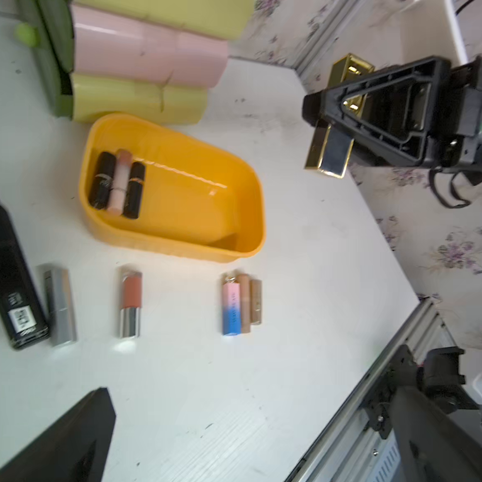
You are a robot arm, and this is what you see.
If the gripper moved right, as seen from its wrist camera, would that carry it toward the silver lipstick at 61,306?
A) no B) yes
Answer:
A
A time-of-flight sensor at the camera times light round trips. Which gives the longer round trip: the gold lipstick at 329,150 or the silver lipstick at 61,306?
A) the silver lipstick B) the gold lipstick
Answer:
A
Would shoving the gold lipstick at 329,150 rightward bring it closer to the middle of the picture?
A) yes B) no
Answer:
B
Between the gold lipstick at 329,150 and the silver lipstick at 61,306, which would min() with key set to pixel x return, the gold lipstick at 329,150 or the silver lipstick at 61,306?
A) the gold lipstick B) the silver lipstick
Answer:
B
